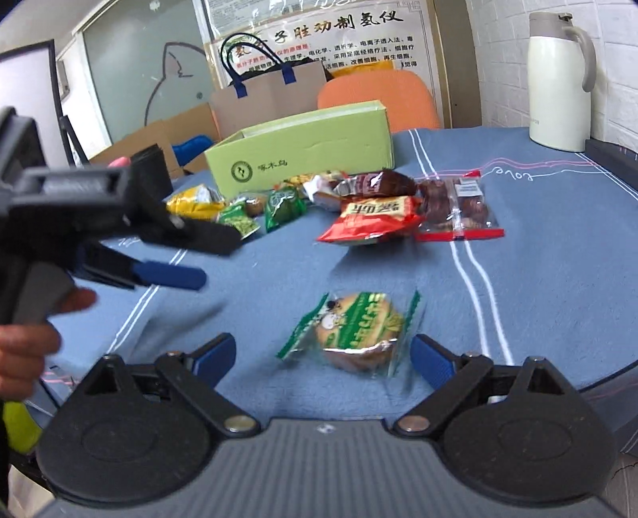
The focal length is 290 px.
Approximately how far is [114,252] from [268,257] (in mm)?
149

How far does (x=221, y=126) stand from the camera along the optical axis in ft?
3.173

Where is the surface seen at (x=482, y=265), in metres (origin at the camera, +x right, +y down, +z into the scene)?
(0.120, 0.001, 0.211)

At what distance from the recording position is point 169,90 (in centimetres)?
115.3

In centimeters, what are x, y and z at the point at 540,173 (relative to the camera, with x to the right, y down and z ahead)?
(29.0, -12.6, 32.0)

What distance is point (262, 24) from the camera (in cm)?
91.9

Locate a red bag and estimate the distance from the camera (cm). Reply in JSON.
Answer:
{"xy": [375, 219], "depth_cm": 22.3}

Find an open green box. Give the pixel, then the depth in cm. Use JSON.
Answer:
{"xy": [303, 148], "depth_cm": 40.5}

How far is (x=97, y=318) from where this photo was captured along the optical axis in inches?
10.67

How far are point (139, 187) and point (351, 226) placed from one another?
158 mm

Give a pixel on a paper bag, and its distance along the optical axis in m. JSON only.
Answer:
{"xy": [271, 96], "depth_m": 0.907}

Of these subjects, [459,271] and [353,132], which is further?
[353,132]

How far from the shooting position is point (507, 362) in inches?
5.62

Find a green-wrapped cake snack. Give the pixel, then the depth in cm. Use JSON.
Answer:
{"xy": [351, 333], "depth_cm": 16.5}

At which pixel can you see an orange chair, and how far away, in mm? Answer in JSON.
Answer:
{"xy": [410, 99], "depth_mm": 771}

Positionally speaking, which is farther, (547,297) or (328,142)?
(328,142)

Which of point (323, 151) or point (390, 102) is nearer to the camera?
point (323, 151)

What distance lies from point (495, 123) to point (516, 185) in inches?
32.74

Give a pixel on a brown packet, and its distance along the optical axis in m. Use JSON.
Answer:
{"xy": [459, 207], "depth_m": 0.252}

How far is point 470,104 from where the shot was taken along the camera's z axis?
3.340 feet

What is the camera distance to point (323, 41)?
954 millimetres

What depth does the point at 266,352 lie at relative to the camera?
0.192m

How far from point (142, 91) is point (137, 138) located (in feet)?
2.840
